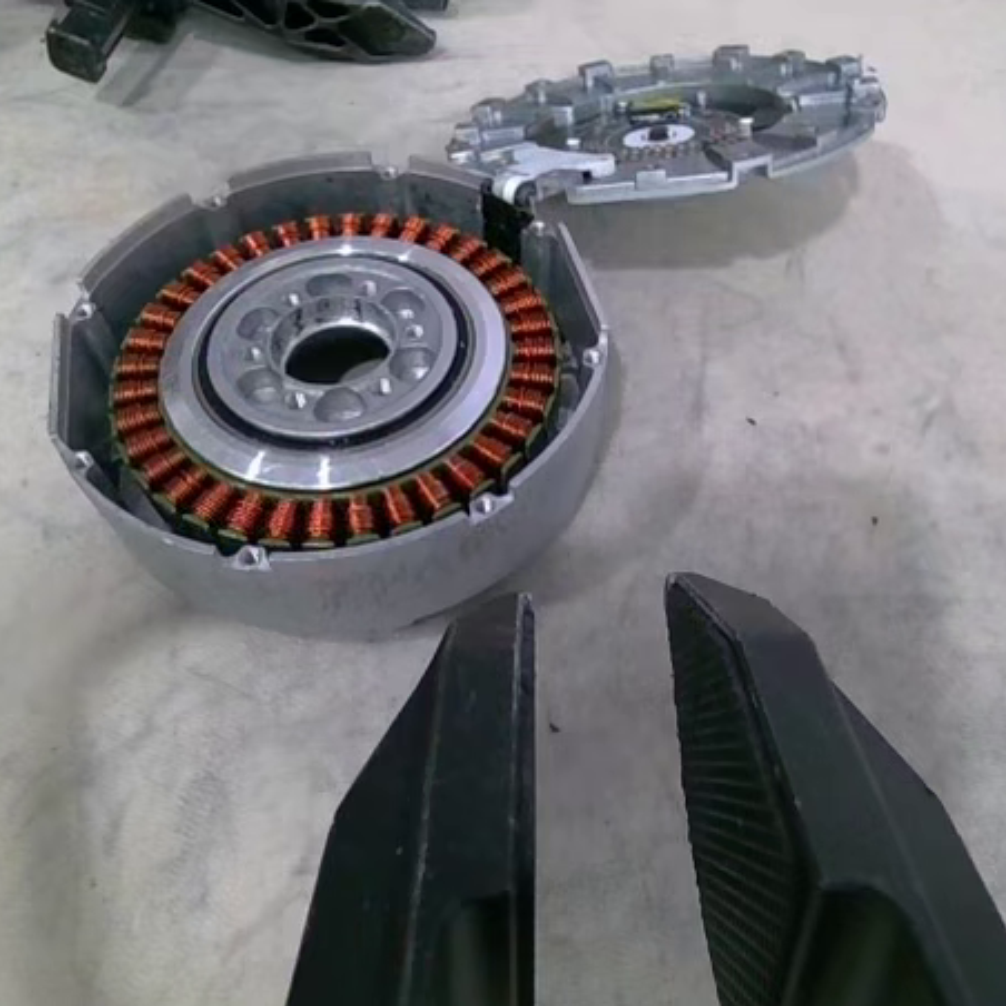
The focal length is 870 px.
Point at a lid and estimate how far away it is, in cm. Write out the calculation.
Location: (668, 127)
Opposite edges: (448, 150), (884, 101)
Apparent size = sqrt((884 - 448)^2 + (150 - 101)^2) = 439 px
Physical size ≈ 8.7 cm
Distance from the camera = focal length * physical size / apparent size = 870 * 8.7 / 439 = 17.2 cm
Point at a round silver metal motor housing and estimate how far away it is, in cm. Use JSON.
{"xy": [281, 421], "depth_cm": 13.7}
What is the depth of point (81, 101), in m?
0.222
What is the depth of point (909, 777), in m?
0.067
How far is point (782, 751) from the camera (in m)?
0.066
